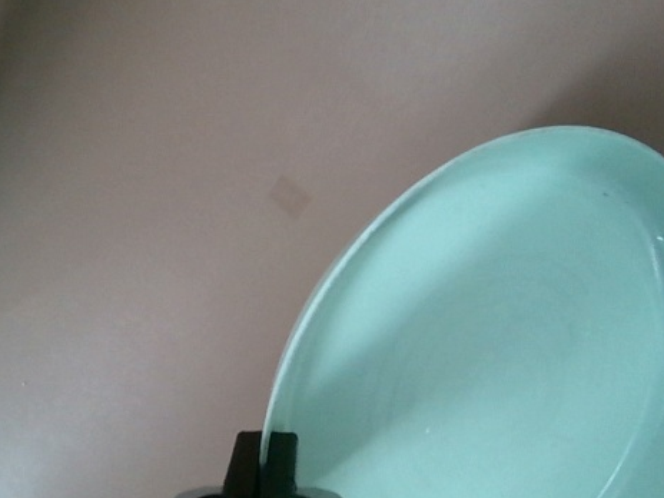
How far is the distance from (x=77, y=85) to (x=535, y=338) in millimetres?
395

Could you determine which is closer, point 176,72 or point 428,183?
point 428,183

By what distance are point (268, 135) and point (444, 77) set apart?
12.9 cm

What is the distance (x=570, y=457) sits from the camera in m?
0.24

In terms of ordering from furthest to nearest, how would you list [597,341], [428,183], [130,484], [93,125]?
1. [130,484]
2. [93,125]
3. [597,341]
4. [428,183]

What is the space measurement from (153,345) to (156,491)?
219 mm

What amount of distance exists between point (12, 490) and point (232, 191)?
0.64 metres

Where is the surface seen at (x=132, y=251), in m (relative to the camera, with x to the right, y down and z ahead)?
(-0.180, 0.002, 0.490)

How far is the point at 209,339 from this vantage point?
50.4 centimetres

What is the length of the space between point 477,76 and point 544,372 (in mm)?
195

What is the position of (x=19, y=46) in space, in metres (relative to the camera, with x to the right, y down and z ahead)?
(-0.256, -0.166, 0.438)

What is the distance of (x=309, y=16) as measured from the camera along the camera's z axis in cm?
35.7

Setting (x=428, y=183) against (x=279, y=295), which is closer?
(x=428, y=183)

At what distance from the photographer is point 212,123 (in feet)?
1.35

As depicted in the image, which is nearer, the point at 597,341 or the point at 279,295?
the point at 597,341

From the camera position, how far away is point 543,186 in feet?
0.63

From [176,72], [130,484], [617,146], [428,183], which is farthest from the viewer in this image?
[130,484]

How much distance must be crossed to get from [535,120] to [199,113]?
0.23 metres

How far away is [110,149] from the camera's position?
451mm

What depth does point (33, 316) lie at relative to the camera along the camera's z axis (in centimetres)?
57.5

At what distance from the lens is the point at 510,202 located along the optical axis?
0.19 meters

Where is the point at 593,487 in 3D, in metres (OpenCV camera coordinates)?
(0.115, 0.105, 0.249)

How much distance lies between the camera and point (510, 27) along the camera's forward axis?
326mm
